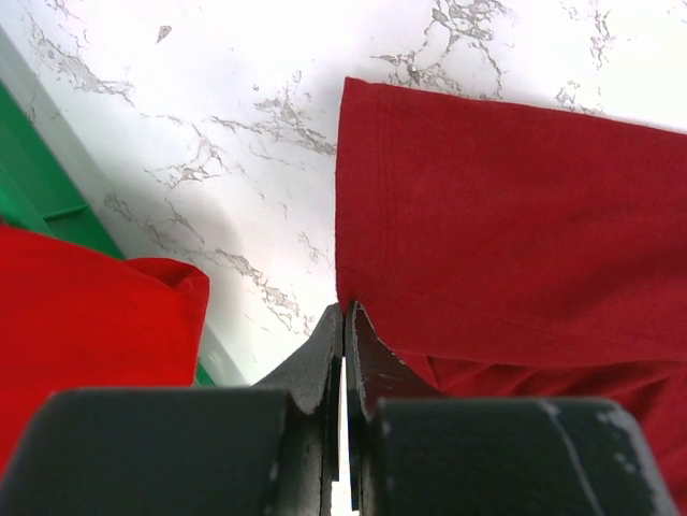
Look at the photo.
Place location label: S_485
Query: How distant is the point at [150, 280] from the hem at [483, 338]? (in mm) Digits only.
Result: 180
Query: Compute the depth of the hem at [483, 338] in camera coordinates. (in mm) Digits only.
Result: 232
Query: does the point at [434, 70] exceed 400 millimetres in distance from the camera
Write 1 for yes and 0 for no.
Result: 0
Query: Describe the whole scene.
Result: A black gripper reaches over a white, grey-veined surface, with its tips at the edge of a dark red piece of fabric on the right. On the left, a brighter red fabric lies over a green object.
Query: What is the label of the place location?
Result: S_485
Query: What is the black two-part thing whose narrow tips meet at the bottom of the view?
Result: It is the gripper, with its two dark fingers.
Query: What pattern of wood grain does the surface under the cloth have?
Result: The surface isn't wood grain; it is white with grey marble-like veins.
